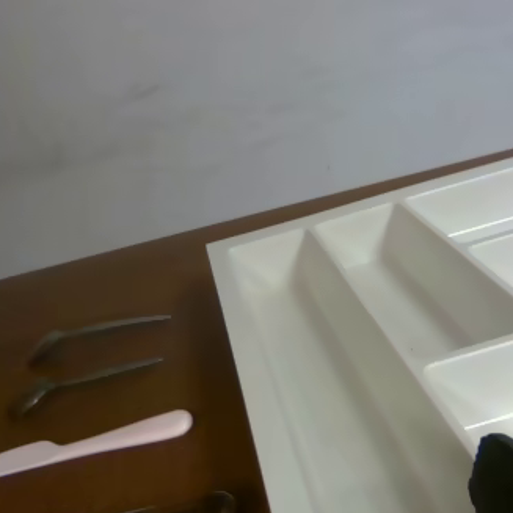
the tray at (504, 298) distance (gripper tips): 27 cm
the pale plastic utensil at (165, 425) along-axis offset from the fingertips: 19 cm
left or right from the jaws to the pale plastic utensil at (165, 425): left
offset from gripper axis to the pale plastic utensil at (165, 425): 5 cm to the left, 16 cm down
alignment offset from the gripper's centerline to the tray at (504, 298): 16 cm to the right, 7 cm down
